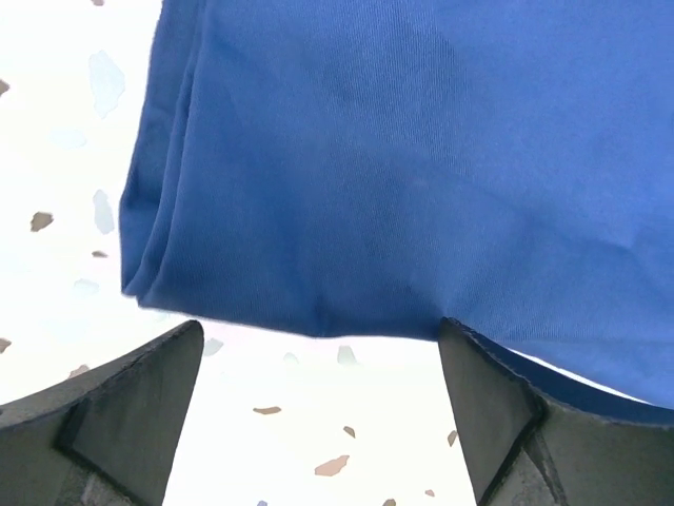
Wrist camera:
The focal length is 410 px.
1. In this picture, how far from the camera is the spot at pixel 421,181?
145mm
2. ok so the spot at pixel 140,89 and the spot at pixel 641,368, which one is further away from the camera in this shot
the spot at pixel 641,368
3. Can you estimate how far the spot at pixel 274,233 is from the spot at pixel 140,89?
68mm
4. Estimate the distance between the camera and the spot at pixel 124,211.
139mm
5. how far away is the spot at pixel 124,211 from the spot at pixel 74,187
30mm
6. Give me the depth of the spot at pixel 295,23.
130mm
7. does the camera sit more than 70mm from the spot at pixel 74,187
Write 1 for yes and 0 for no.
1
8. How far is the spot at pixel 274,233 from me, looking through this camera?
139mm
